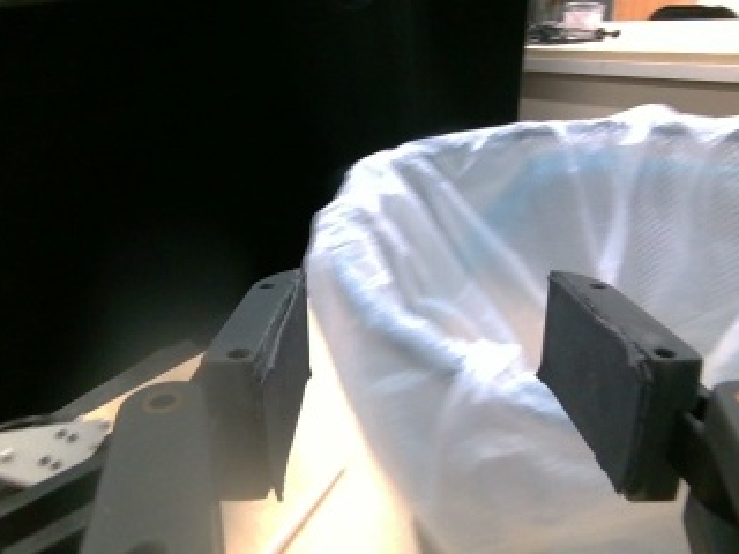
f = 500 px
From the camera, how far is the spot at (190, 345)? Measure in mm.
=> 1565 mm
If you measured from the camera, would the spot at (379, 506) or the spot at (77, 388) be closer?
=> the spot at (379, 506)
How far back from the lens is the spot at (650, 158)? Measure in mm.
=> 274 mm
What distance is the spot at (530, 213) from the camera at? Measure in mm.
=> 309 mm
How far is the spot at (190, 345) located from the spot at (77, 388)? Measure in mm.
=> 323 mm
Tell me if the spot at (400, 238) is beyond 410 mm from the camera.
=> no
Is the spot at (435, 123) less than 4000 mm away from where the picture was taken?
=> yes
